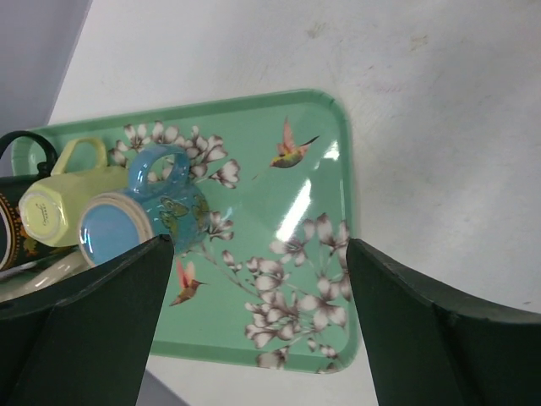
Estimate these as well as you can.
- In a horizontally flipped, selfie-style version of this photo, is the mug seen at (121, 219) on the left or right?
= right
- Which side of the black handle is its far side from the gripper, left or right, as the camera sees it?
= left
